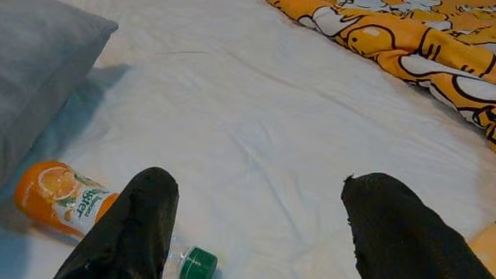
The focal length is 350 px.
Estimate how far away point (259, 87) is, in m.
0.60
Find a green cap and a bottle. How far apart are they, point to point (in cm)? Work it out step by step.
Green cap: at (195, 266), depth ≈ 28.9 cm
Bottle: at (73, 201), depth ≈ 30.5 cm
Gap across the image ≈ 11.9 cm
Depth gap = 30.5 - 28.9 = 1.6 cm
Straight-line distance = √(gap across the image² + depth gap²) = √(11.9² + 1.6²) = 12.0 cm
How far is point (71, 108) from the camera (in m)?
0.52
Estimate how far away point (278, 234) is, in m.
0.35
